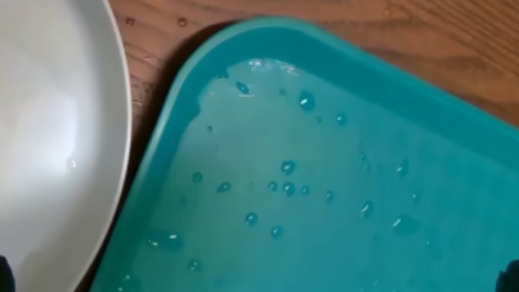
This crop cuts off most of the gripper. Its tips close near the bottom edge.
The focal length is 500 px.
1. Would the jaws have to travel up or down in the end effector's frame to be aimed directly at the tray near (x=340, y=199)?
Down.
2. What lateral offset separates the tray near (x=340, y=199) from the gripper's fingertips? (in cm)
Right by 4.0 centimeters.
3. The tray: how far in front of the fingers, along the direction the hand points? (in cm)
11.7 centimeters.
